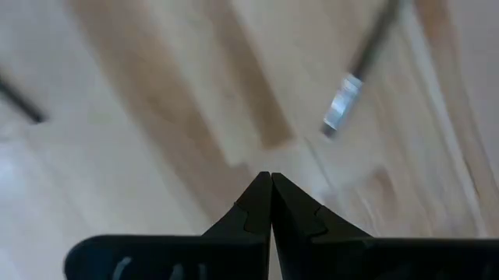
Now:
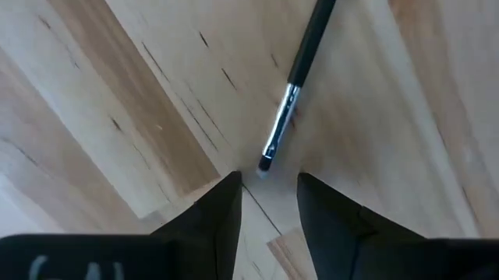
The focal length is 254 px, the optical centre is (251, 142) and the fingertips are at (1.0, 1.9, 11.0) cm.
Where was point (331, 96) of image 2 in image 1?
[379, 88]
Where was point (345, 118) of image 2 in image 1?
[386, 103]
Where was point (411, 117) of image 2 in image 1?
[431, 106]
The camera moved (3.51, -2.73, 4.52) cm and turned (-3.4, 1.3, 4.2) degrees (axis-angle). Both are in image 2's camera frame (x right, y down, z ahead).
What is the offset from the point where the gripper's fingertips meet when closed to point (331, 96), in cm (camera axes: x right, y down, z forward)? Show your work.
Match in image 1: (379, 88)
Lens distortion: small
With the camera's turn undone = (379, 88) rotated by (3.4, -1.3, -4.2) degrees = (369, 64)
Parallax in x = 369 - 331 = 38 px
Pixels from centre = 369 - 251 = 118 px
Depth = (focal length × move right - pixels from centre × move ahead) / parallax = (254 × 3.51 - 118 × 4.52) / 38 = (891.54 - 533.36) / 38 = 358.18 / 38 = 9.4 cm
Right of the camera = (x - centre x) × depth / focal length = (331 - 251) × 9.4 / 254 = 3.0 cm
Down from the camera = (y - centre y) × depth / focal length = (96 - 142) × 9.4 / 254 = -1.7 cm
From the fingertips = (right, down, depth) - fingertips = (3.0, -1.7, 9.4) - (1.0, 1.9, 11.0) = (2.0, -3.6, -1.6) cm
Between the fingers? no
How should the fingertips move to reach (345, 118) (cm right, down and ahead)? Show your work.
Match in image 1: (386, 103)
Lens distortion: small
With the camera's turn undone = (386, 103) rotated by (3.4, -1.3, -4.2) degrees = (377, 78)
Parallax in y = 78 - 118 = -40 px
Pixels from centre = 78 - 142 = -64 px
Depth = (focal length × move down - pixels from centre × move ahead) / parallax = (254 × (-2.73) - (-64) × 4.52) / (-40) = (-693.42 - (-289.28)) / (-40) = -404.14 / (-40) = 10.1 cm
Right of the camera = (x - centre x) × depth / focal length = (345 - 251) × 10.1 / 254 = 3.7 cm
Down from the camera = (y - centre y) × depth / focal length = (118 - 142) × 10.1 / 254 = -1.0 cm
From the fingertips = (right, down, depth) - fingertips = (3.7, -1.0, 10.1) - (1.0, 1.9, 11.0) = (2.7, -2.9, -0.9) cm
Between the fingers? no
